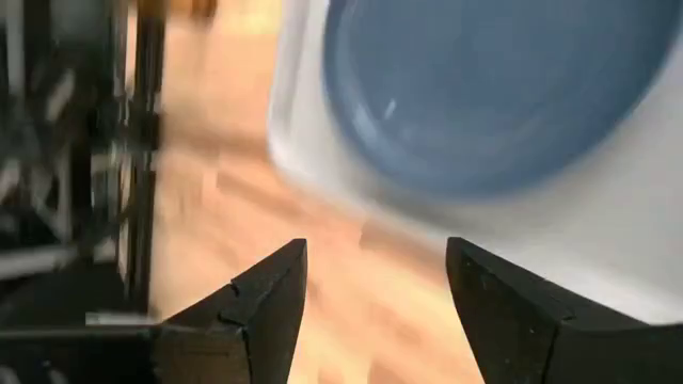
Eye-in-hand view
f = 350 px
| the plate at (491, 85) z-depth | 26 cm. |
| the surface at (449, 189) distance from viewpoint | 28 cm. |
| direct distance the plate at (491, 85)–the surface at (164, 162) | 58 cm. |
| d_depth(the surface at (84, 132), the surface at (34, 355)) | 54 cm. |
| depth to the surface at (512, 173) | 25 cm. |
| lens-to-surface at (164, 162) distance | 63 cm. |
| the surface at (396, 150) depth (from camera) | 32 cm. |
